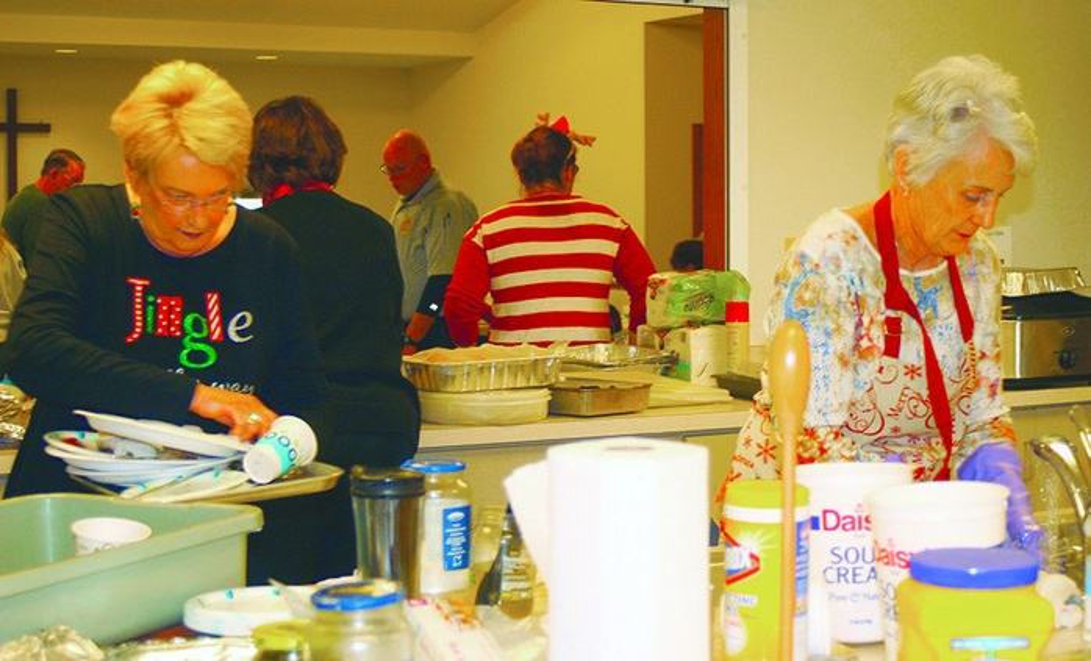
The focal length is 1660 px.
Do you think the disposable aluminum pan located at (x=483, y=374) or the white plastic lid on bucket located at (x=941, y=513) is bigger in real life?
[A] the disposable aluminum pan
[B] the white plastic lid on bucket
A
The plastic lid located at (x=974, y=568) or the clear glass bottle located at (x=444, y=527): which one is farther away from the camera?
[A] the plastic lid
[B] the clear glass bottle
B
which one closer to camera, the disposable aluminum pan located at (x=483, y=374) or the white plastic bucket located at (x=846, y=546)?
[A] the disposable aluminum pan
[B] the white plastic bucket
B
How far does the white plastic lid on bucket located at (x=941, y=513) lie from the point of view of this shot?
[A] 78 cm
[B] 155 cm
B
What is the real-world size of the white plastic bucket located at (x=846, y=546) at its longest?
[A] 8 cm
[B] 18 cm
B
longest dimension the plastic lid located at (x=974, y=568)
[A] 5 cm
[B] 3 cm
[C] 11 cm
C
